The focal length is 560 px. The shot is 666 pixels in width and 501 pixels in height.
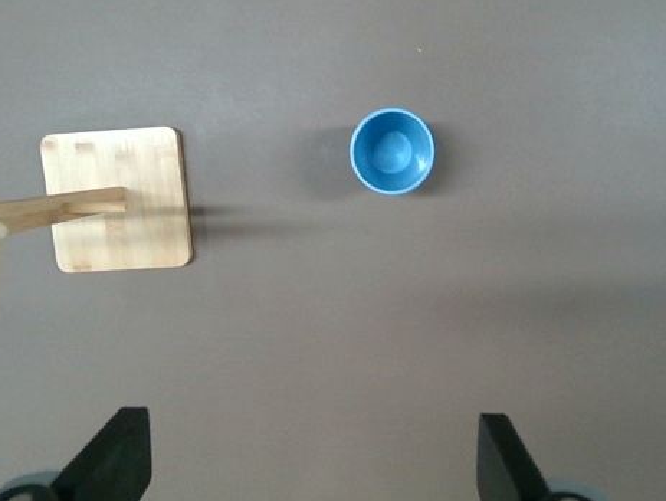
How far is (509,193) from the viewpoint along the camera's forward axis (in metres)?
0.62

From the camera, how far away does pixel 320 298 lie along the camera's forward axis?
654 millimetres

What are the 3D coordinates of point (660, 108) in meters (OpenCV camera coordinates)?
(0.358, -0.154, 0.588)

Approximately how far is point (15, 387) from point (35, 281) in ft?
0.46

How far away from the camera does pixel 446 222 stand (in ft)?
2.06

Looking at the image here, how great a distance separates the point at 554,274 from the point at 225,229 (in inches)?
15.00

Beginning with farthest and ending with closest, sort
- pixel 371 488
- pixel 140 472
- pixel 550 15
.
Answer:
pixel 371 488 → pixel 550 15 → pixel 140 472

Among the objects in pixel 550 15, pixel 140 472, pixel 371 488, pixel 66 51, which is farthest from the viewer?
pixel 371 488

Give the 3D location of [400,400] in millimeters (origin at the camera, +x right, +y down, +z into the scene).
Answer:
(81, 179, 668)

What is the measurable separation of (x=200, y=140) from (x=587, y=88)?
17.00 inches

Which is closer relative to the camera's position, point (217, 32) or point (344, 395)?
point (217, 32)

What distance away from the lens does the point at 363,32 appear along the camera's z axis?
0.60 meters

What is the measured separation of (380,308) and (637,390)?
31.7 cm

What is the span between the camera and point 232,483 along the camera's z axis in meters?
0.70

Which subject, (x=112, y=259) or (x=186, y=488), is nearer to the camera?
(x=112, y=259)

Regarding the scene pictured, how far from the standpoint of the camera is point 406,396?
66.7 centimetres

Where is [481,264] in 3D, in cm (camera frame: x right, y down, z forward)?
(16.9, 1.5, 63.3)

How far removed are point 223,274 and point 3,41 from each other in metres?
0.36

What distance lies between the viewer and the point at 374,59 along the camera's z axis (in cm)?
60.3

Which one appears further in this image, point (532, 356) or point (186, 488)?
point (186, 488)

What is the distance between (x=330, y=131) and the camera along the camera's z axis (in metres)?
0.62

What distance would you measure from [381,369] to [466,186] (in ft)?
0.77

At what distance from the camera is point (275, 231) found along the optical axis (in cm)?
64.4
